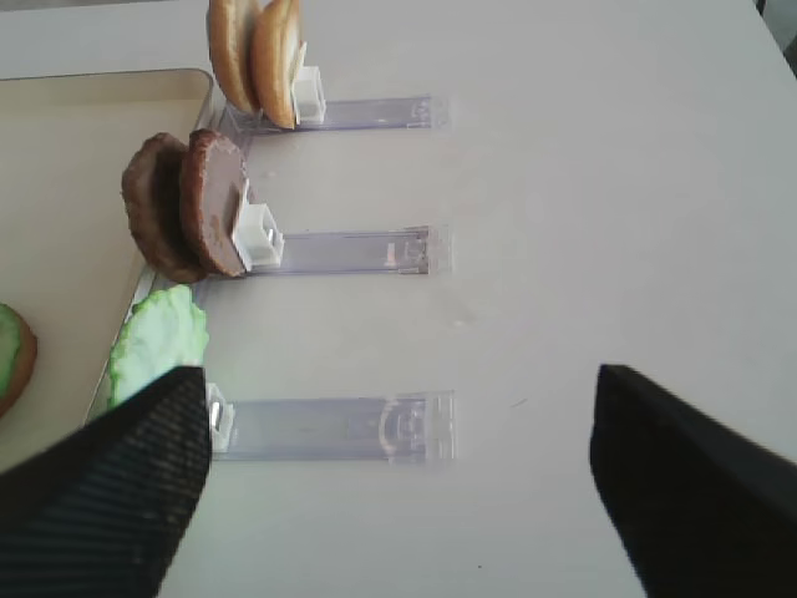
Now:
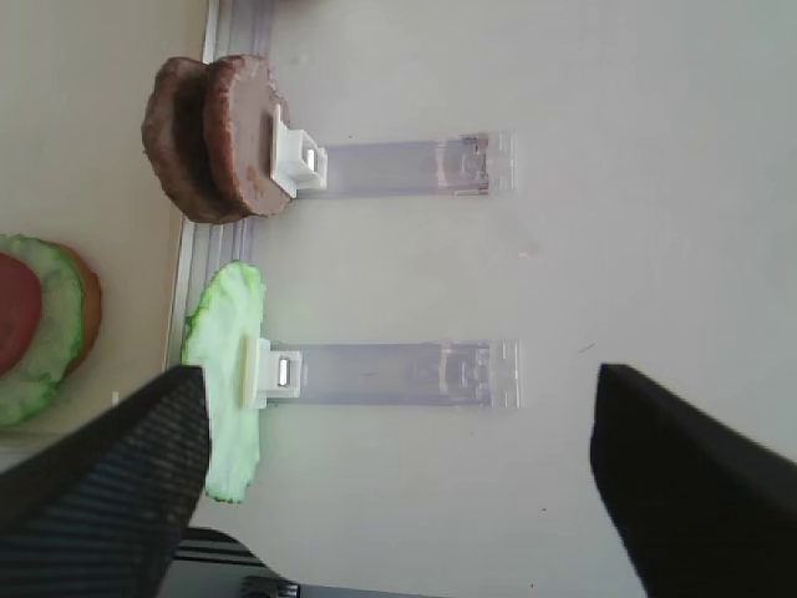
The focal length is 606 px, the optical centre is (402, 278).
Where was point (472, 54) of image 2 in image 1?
[416, 174]
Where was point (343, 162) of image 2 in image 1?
[298, 247]
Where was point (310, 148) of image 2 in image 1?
[270, 227]
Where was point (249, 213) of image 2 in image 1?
[206, 261]
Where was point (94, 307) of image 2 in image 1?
[27, 361]
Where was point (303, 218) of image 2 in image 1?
[254, 293]
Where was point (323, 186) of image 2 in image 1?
[277, 263]
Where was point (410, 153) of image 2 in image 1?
[359, 242]
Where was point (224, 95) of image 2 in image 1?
[203, 149]
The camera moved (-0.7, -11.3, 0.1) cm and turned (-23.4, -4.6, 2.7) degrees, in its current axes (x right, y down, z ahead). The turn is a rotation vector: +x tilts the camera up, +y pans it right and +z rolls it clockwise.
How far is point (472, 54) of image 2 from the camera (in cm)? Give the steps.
In image 1: (416, 174)
Lens distortion: small
With the camera's turn undone = (416, 174) rotated by (23.4, 4.6, -2.7) degrees = (460, -121)
Disparity in y = -121 − 54 = -175 px
Pixels from centre = -121 − 278 = -399 px
Depth = (focal length × move down − pixels from centre × move ahead) ÷ disparity = (606 × (-11.3) − (-399) × 0.1) ÷ (-175) = (-6847.8 − (-39.9)) ÷ (-175) = -6807.9 ÷ (-175) = 38.9 cm
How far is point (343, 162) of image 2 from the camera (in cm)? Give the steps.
In image 1: (298, 247)
Lens distortion: small
With the camera's turn undone = (298, 247) rotated by (23.4, 4.6, -2.7) degrees = (332, -15)
Disparity in y = -15 − 162 = -177 px
Pixels from centre = -15 − 278 = -293 px
Depth = (focal length × move down − pixels from centre × move ahead) ÷ disparity = (606 × (-11.3) − (-293) × 0.1) ÷ (-177) = (-6847.8 − (-29.3)) ÷ (-177) = -6818.5 ÷ (-177) = 38.5 cm
